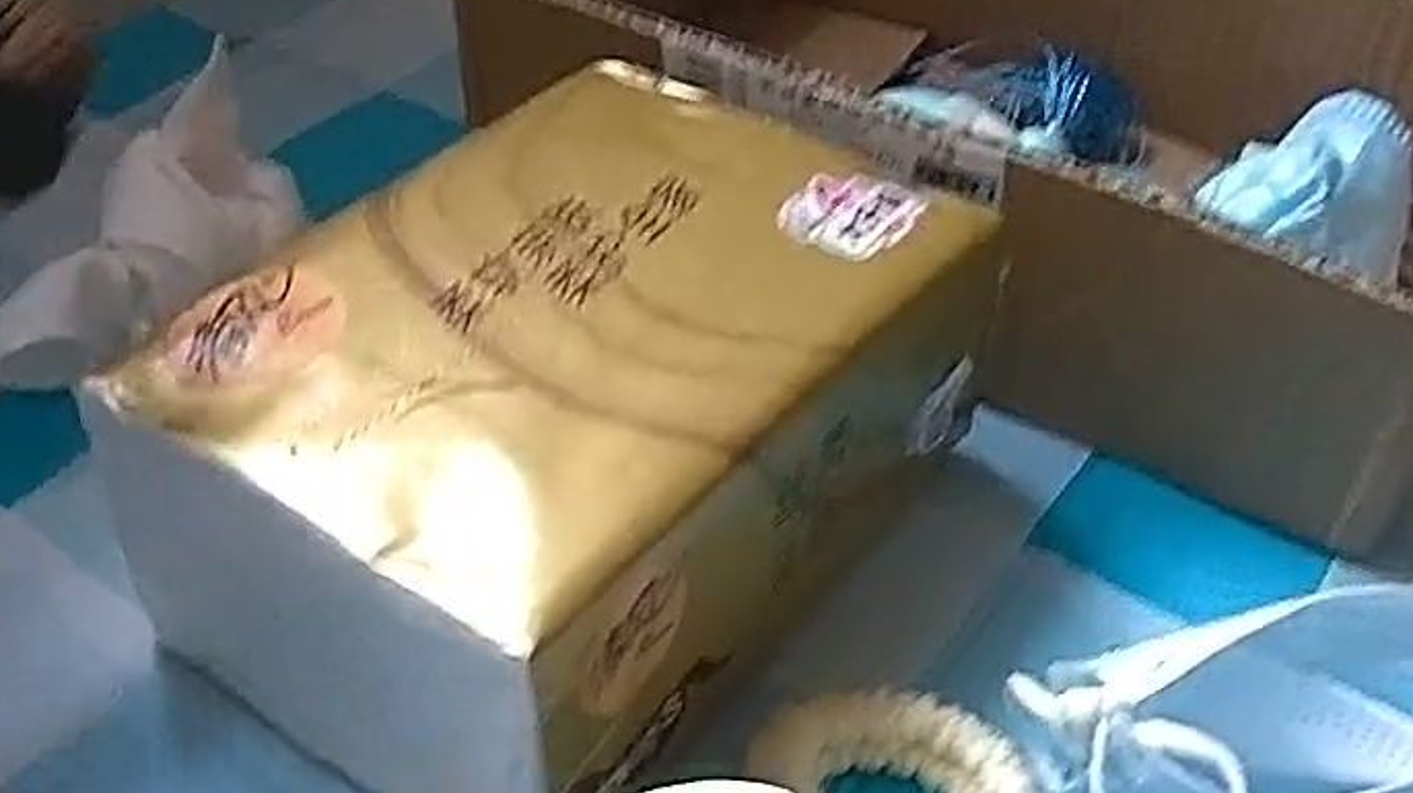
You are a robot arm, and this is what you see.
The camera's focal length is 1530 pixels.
If the camera pans left, will the white tissue drift toward the middle of the frame? Yes
If the goal is to get the white tissue nearer the photo's vertical midline, should I tap its right or left side? Left
